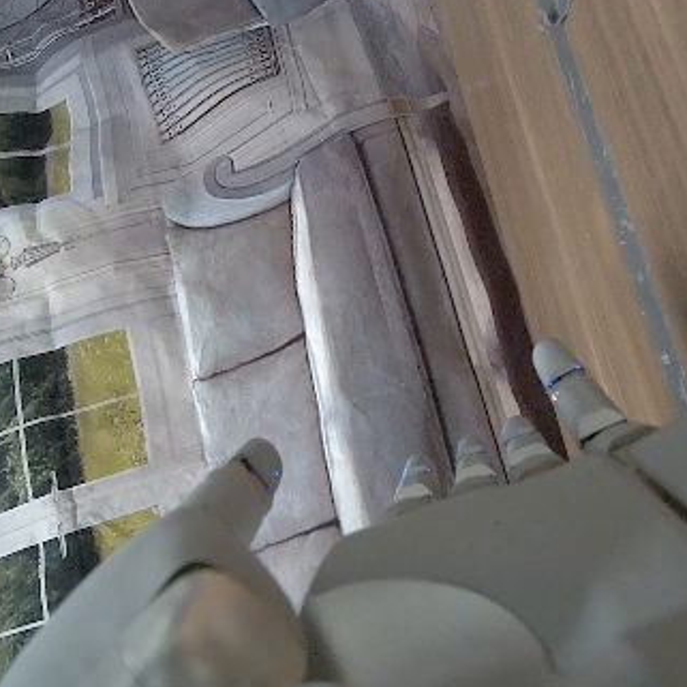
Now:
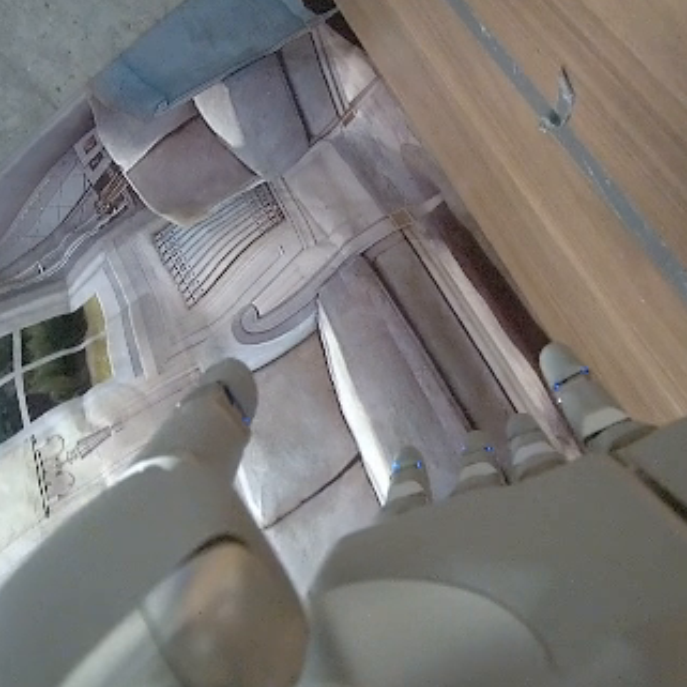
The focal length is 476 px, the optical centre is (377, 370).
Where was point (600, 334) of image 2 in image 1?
[550, 268]
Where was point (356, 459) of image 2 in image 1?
[300, 337]
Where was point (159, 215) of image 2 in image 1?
[147, 30]
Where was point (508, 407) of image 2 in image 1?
[454, 324]
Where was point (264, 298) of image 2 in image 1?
[242, 153]
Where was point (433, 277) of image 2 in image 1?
[416, 177]
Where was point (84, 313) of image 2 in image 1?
[50, 117]
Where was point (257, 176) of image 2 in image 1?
[261, 17]
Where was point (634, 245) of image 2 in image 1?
[592, 173]
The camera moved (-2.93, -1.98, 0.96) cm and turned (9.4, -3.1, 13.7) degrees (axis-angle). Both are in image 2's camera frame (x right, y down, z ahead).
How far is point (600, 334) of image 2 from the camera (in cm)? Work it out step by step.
In image 1: (550, 268)
Lens distortion: small, but non-square pixels can throw off triangulation
Depth ~ 36.6 cm
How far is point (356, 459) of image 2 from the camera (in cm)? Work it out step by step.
In image 1: (300, 337)
Lens distortion: small, but non-square pixels can throw off triangulation
Depth ~ 52.4 cm
